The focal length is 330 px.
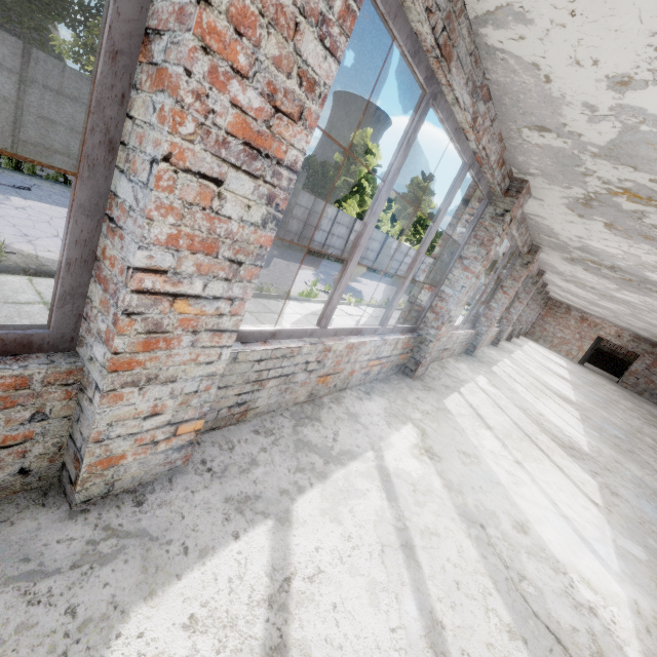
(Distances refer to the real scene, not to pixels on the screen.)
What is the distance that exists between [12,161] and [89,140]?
14.4 meters

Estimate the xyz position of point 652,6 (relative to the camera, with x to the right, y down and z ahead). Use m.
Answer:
(1.54, -1.53, 1.56)

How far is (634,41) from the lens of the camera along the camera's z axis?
5.82ft

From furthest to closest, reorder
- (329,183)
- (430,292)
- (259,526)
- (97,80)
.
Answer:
(329,183) > (430,292) > (259,526) > (97,80)

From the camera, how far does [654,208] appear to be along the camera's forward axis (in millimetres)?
3510

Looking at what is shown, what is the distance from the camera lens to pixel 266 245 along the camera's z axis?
1.61m

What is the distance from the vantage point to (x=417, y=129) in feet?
8.32

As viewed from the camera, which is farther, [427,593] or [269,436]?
[269,436]

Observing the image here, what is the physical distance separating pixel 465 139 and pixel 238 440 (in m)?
3.40

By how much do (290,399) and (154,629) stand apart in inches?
72.4

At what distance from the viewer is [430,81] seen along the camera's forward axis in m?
2.36

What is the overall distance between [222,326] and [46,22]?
1864 cm

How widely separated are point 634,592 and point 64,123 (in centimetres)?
1780

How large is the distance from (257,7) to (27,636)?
2.28 meters

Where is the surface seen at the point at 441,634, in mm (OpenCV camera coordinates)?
(615, 1662, 1782)

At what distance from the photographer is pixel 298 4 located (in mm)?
1146

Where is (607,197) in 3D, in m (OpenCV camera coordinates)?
(3.19, -1.50, 3.77)

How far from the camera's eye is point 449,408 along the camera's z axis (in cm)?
484

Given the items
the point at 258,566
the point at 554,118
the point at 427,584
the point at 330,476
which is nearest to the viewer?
the point at 258,566

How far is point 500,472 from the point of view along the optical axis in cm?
372

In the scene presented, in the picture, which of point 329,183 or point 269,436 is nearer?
point 269,436

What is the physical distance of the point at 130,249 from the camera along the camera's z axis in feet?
3.94

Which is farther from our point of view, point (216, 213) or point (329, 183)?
point (329, 183)
